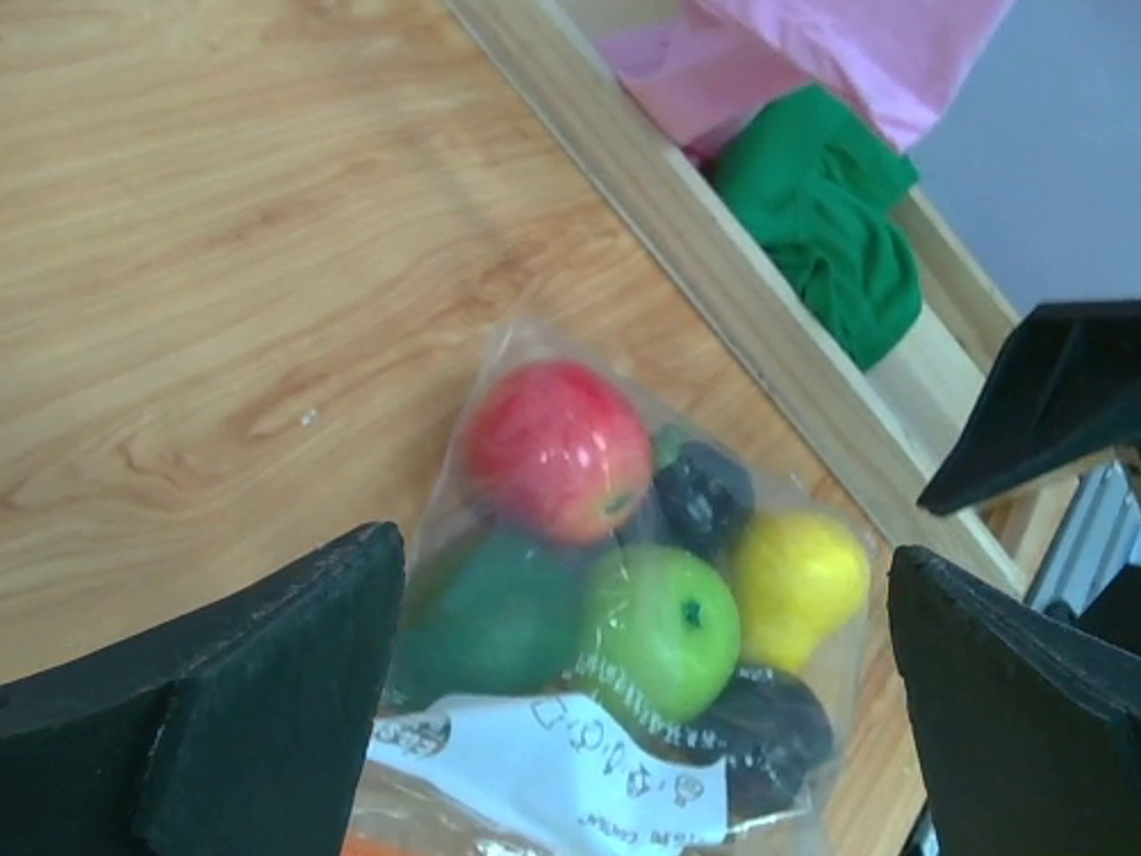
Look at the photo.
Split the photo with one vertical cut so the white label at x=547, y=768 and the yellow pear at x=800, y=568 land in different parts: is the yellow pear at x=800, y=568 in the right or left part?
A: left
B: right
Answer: B
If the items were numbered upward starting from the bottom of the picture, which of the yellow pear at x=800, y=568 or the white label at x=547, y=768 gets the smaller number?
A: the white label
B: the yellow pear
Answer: A
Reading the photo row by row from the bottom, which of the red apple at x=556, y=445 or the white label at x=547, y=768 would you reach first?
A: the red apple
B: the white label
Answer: B
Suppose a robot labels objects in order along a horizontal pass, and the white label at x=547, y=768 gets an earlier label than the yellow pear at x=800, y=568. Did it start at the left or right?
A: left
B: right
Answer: A
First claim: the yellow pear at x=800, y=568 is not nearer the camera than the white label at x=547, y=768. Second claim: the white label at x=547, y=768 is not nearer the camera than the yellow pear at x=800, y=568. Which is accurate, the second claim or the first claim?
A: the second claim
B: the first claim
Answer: B
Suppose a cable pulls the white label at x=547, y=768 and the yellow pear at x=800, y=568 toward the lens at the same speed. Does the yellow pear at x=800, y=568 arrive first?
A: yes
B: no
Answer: B
